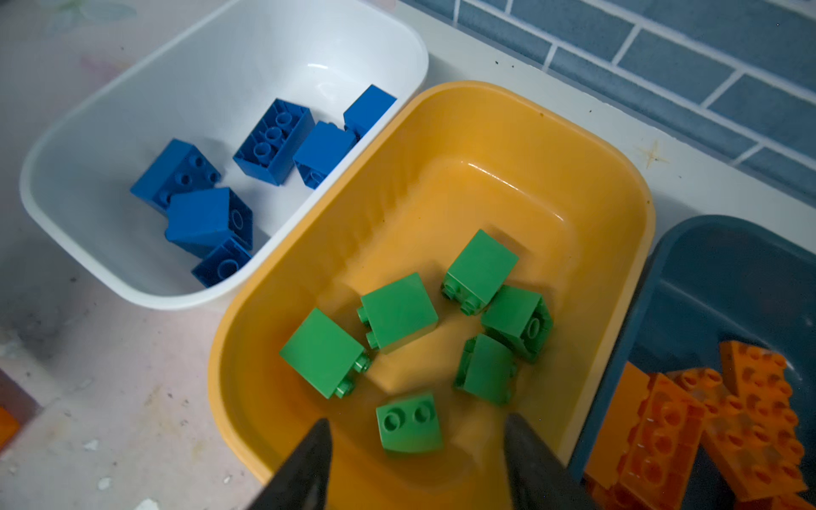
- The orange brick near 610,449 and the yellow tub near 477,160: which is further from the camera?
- The yellow tub.
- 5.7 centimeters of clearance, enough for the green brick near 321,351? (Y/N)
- Y.
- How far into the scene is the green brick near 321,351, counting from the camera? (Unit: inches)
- 6.4 inches.
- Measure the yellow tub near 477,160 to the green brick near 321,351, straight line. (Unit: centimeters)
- 18.1 centimeters.
